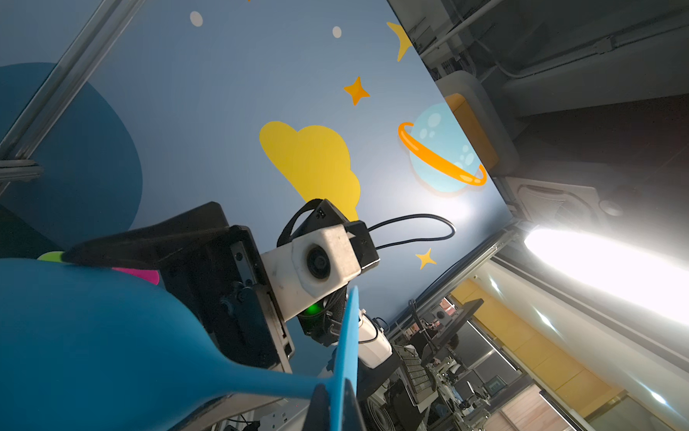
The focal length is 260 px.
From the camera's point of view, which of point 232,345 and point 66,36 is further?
point 66,36

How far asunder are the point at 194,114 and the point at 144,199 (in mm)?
239

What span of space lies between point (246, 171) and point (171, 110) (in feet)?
0.671

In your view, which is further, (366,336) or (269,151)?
(269,151)

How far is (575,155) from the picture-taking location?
253.7 cm

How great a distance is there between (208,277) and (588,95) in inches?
120.01

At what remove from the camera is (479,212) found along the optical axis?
2.816 feet

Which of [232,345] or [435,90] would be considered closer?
[232,345]

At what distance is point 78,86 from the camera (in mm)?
554

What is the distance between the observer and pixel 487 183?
2.754 ft

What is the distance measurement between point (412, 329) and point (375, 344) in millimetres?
445

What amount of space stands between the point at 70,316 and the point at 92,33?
2.268 ft

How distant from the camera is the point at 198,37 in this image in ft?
1.917

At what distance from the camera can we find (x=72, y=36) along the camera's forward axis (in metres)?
0.511

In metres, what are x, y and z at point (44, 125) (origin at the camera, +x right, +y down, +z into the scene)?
(-0.659, -0.186, 0.553)

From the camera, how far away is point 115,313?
0.100 m

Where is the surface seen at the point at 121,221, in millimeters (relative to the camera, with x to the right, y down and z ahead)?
(-574, 16, 636)

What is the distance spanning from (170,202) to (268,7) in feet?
1.599

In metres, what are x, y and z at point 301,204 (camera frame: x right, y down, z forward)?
(-0.122, -0.024, 0.723)

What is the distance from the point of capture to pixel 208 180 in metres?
0.658

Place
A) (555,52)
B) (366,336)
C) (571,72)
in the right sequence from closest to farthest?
(366,336)
(571,72)
(555,52)

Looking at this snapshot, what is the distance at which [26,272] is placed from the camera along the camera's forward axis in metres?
0.102

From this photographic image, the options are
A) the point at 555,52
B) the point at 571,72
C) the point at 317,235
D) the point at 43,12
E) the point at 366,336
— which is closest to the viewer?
the point at 317,235
